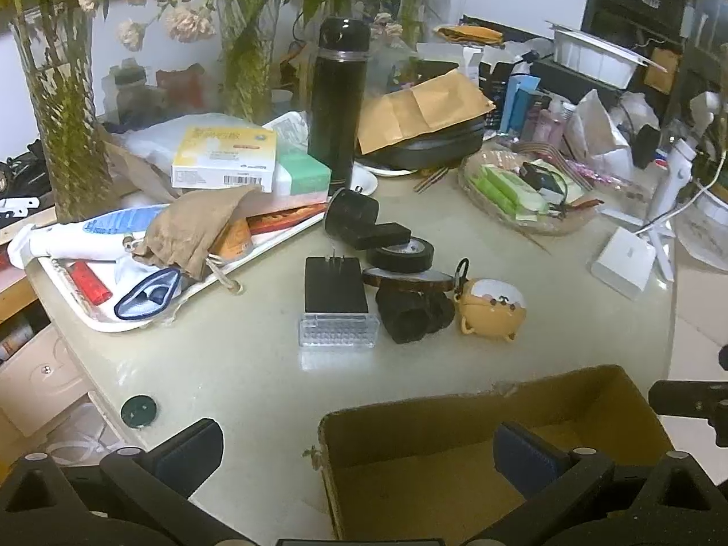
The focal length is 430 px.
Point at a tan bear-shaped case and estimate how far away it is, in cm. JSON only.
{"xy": [492, 309], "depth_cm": 37.3}
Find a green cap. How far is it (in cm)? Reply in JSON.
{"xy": [138, 410], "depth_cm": 29.9}
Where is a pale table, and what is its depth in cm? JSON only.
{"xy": [248, 380], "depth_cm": 34.2}
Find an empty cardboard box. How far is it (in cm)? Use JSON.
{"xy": [449, 432], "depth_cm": 28.4}
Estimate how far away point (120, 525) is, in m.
0.06
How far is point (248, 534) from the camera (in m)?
0.25
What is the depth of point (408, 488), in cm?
28.0
